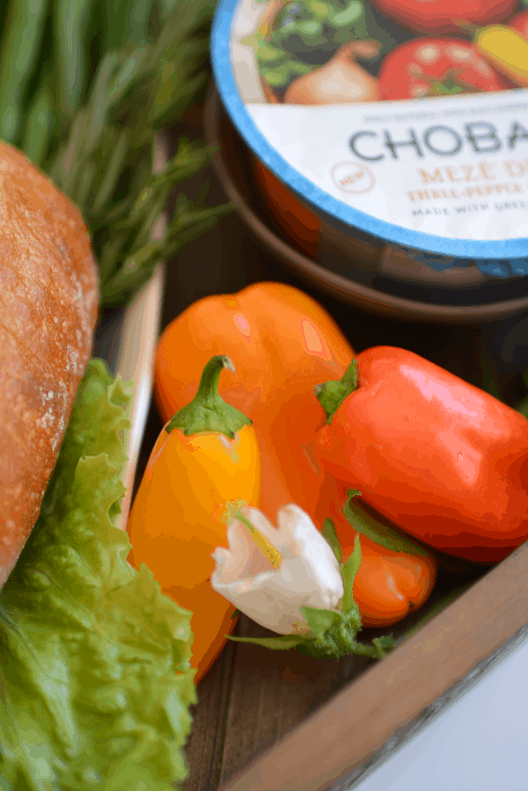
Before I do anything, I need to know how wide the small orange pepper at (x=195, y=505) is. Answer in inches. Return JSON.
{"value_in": 1.1}

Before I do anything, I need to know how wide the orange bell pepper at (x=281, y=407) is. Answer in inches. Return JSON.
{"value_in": 2.0}

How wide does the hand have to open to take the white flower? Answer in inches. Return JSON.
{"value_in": 1.0}

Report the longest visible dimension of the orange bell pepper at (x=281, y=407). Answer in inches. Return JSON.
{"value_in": 3.7}

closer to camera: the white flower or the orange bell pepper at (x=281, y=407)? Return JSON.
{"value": "white flower"}

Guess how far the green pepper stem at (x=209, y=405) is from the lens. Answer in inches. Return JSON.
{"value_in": 7.2}

